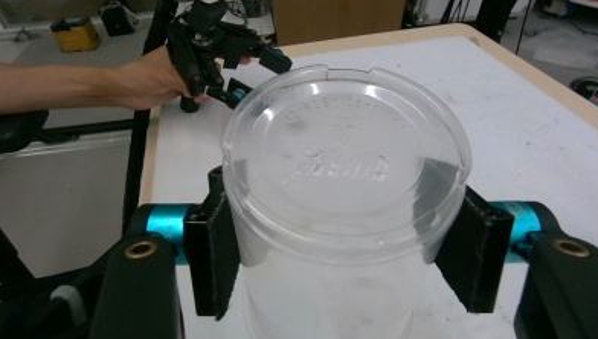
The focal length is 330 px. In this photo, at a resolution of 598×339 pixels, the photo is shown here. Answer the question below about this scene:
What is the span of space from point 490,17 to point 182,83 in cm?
131.9

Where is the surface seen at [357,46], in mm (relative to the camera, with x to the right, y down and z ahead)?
(103, -215, 580)

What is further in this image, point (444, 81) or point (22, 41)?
point (22, 41)

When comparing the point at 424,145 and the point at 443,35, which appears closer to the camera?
the point at 424,145

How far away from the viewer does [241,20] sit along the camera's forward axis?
2.057 m

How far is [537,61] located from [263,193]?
7.571 ft

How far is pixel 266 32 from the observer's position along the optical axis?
194.0 centimetres

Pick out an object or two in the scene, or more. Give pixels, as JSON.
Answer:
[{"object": "clear plastic cup", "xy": [347, 176]}]

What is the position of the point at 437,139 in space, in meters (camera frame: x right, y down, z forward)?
(0.035, -0.007, 0.083)

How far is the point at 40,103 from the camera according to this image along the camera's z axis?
0.377 m

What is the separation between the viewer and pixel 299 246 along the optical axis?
0.228ft

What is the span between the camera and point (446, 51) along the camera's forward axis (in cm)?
53.5

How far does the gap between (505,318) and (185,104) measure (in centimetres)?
39.2

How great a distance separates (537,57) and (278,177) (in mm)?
2356

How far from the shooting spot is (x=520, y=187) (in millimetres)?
324

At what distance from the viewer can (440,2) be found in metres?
1.906

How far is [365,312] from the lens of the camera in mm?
87
